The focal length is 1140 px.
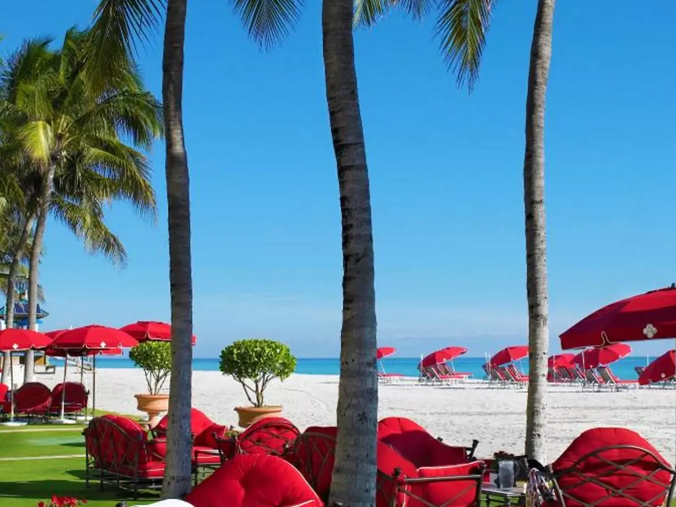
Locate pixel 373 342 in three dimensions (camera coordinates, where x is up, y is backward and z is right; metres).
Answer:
(-0.62, -8.06, 0.25)

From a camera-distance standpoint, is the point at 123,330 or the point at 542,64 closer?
the point at 542,64

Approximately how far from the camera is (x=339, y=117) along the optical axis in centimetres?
835

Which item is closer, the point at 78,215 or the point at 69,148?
the point at 69,148

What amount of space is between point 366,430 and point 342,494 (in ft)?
1.52

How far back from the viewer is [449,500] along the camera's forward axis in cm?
936

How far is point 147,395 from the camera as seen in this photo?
83.4 ft

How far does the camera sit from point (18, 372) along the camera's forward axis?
66.5 m

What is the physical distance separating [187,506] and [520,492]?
18.9 feet

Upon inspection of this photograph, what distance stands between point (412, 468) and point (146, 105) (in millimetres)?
21615

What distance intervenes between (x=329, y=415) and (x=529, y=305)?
64.9 ft

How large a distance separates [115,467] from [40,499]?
1.30 metres

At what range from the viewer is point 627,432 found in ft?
31.9

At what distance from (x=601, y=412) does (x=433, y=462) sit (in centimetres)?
2559

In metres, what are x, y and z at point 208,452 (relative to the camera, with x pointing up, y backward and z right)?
(-2.43, -14.16, -1.59)

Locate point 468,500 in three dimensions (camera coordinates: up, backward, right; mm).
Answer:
(-2029, -9573, 1078)

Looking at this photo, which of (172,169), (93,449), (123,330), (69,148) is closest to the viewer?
(172,169)

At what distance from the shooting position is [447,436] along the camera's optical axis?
2471 centimetres

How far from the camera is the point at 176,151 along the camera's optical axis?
1185cm

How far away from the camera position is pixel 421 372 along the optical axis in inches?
2580

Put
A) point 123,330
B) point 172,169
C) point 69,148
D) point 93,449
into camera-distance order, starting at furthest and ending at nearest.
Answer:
point 69,148
point 123,330
point 93,449
point 172,169

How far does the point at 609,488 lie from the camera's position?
930 cm
